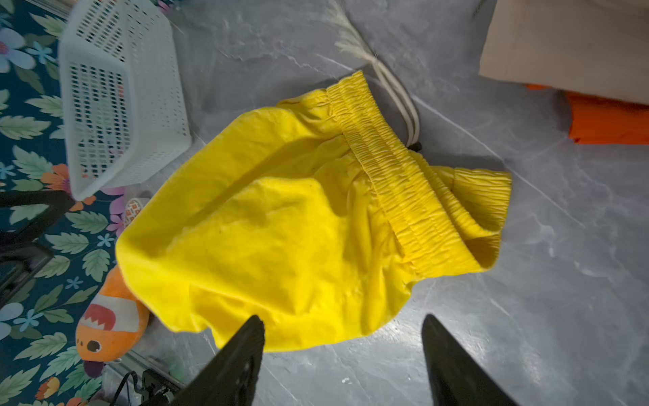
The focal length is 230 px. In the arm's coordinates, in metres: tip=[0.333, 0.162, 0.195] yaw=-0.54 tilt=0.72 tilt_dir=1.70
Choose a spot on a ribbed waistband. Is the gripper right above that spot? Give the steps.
Ribbed waistband: pixel (424, 230)
Spot straight below the gripper: (400, 269)
Gap right in the image ≈ 0.020 m
Gap up in the image ≈ 0.032 m
Image right, in the arm's axes = (cos(yaw), sin(yaw)) = (cos(-0.54), sin(-0.54)) = (0.858, -0.514)
Image up, in the arm's axes = (-sin(yaw), cos(yaw)) = (0.514, 0.858)
Move = gap right × image right + gap up × image up = 0.020 × (0.858, -0.514) + 0.032 × (0.514, 0.858) = (0.034, 0.017) m
Goal = tip + move = (0.333, 0.162) + (0.034, 0.017) = (0.367, 0.179) m
Distance to move = √(0.034² + 0.017²) = 0.038 m
Lined up (within 0.02 m)? 0.038 ≥ 0.02, so no
